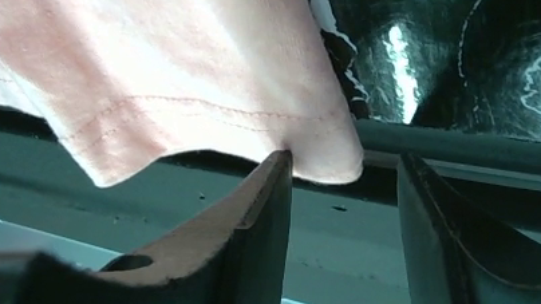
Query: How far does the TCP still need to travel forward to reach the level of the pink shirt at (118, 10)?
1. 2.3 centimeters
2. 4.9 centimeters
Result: 1
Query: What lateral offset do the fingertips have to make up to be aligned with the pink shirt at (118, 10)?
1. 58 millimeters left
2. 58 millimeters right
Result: 1
